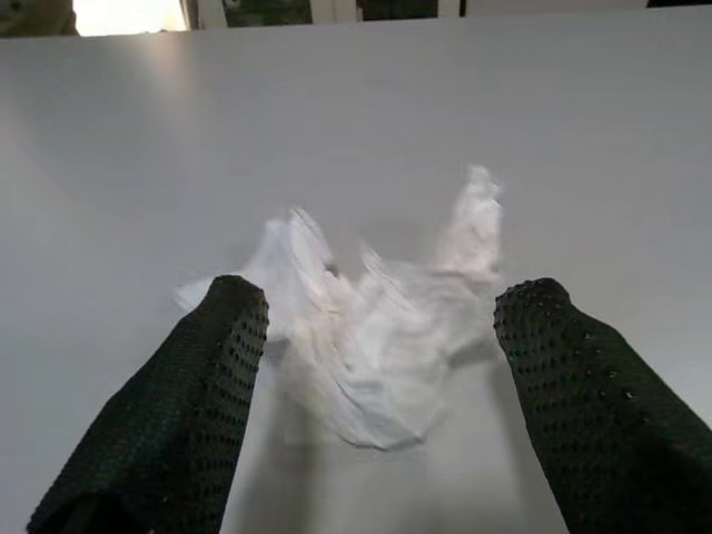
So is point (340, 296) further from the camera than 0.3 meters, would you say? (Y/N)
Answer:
N
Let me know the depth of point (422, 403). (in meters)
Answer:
0.114
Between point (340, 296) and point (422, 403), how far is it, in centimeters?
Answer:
3.5
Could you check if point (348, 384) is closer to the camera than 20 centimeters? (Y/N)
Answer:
Y
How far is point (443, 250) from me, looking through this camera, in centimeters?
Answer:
12.6
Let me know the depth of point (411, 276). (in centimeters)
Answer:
12.3
